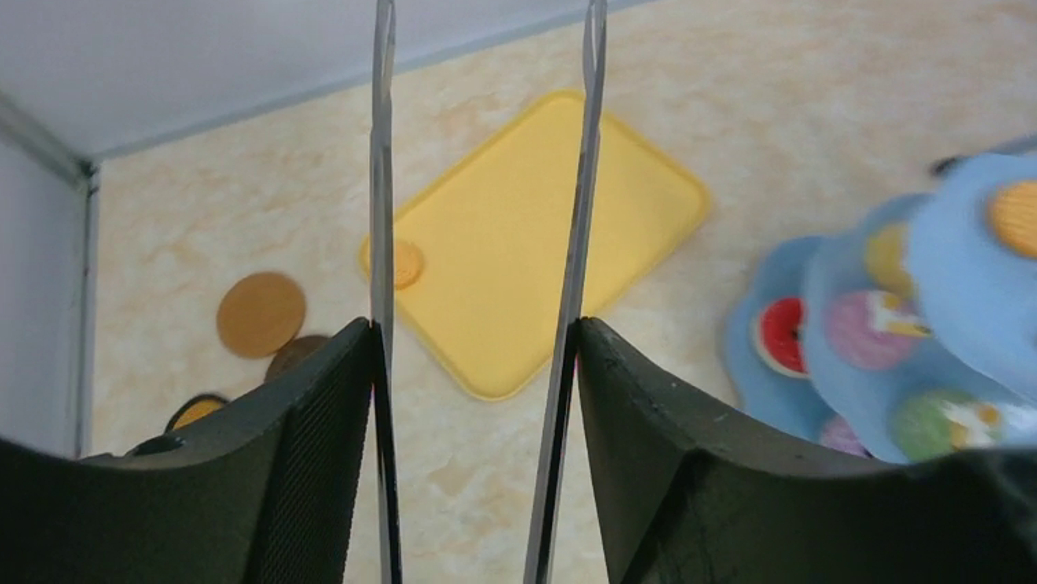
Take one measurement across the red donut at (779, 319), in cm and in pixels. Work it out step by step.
Real span ≈ 6.0 cm
Opposite edges: (776, 301), (780, 373)
Span in the image = √((780 - 776)² + (373 - 301)²) = 72 px
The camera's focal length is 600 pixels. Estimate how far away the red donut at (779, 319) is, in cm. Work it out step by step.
Distance from the camera = focal length × real span / span in the image = 600 × 6.0 / 72 = 50.0 cm
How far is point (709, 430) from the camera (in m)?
0.079
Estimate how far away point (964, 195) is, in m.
0.332
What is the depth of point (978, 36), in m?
0.633
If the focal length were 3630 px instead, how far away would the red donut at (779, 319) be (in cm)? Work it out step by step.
Distance from the camera = focal length × real span / span in the image = 3630 × 6.0 / 72 = 302.5 cm
